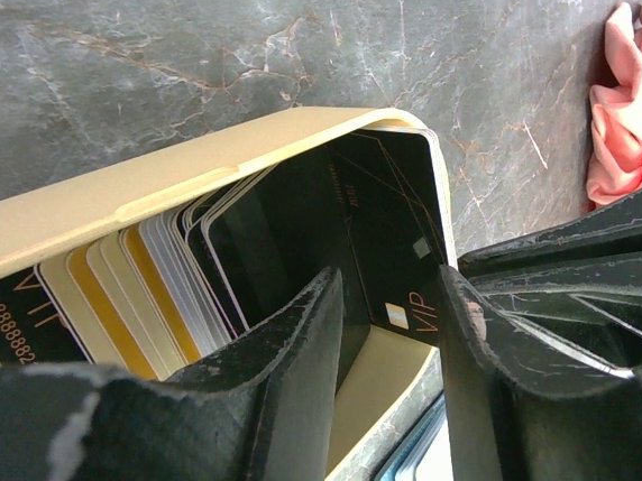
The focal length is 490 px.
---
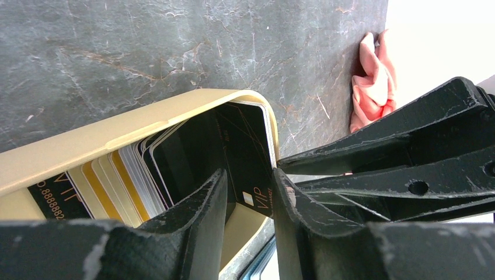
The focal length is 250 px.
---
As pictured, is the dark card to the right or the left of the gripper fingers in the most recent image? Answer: Left.
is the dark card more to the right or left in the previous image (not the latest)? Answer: Left.
